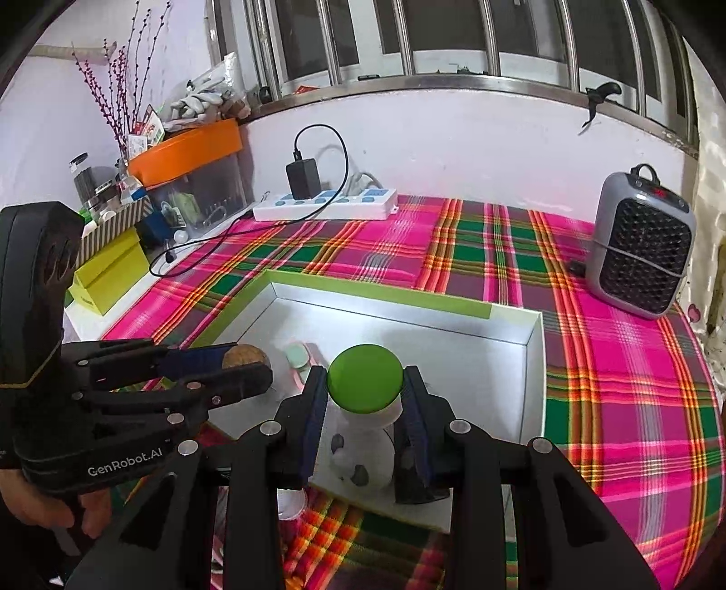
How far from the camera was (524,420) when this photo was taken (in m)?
0.140

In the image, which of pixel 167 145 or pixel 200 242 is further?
pixel 200 242

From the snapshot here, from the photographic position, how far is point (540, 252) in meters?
0.289

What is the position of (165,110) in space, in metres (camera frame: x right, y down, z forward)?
(-0.372, -0.368, 0.330)

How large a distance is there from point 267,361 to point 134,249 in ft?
1.462

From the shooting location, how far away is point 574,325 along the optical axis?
0.195m

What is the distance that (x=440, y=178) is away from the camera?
0.433m

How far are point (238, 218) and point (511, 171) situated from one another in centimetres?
50.5

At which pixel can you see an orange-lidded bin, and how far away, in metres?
(191, 149), 0.379 metres

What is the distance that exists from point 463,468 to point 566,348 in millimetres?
184

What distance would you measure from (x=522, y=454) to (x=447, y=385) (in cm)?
11.3

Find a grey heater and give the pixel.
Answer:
(642, 251)

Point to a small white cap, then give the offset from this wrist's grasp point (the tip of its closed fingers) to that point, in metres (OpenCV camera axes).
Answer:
(291, 502), offset (-0.038, 0.066, -0.014)

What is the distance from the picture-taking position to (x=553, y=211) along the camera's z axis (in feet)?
1.220

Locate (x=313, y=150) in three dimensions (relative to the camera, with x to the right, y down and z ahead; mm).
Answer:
(-95, -302, 485)

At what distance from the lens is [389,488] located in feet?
0.425

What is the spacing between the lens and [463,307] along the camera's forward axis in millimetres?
191

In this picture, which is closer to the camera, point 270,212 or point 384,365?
point 384,365

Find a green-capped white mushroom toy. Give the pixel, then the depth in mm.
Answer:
[365, 379], 115 mm

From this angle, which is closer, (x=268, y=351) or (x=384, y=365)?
(x=384, y=365)

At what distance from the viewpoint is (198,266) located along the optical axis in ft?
1.241
